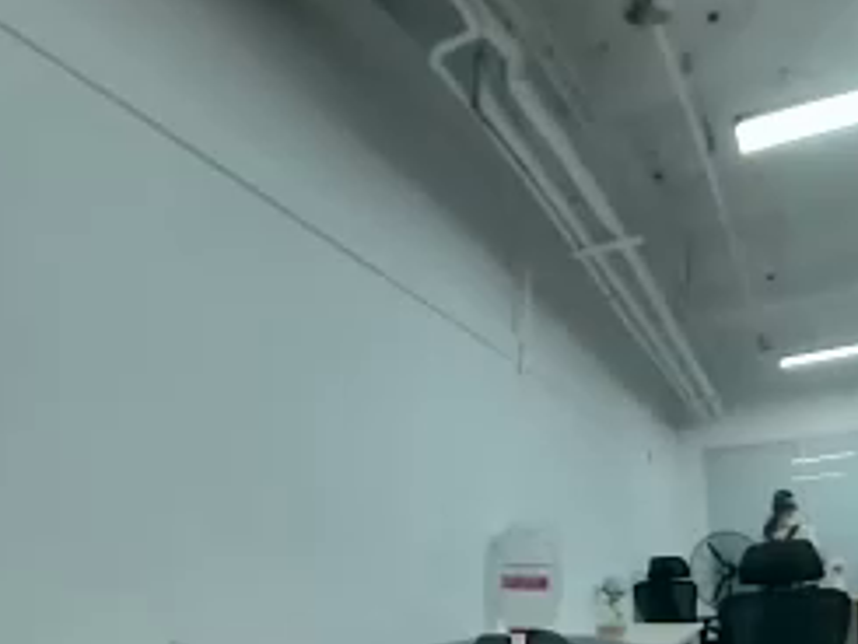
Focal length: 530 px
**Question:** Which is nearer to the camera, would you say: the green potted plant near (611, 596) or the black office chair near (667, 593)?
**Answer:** the green potted plant

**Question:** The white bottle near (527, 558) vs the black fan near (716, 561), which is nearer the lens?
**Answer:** the white bottle

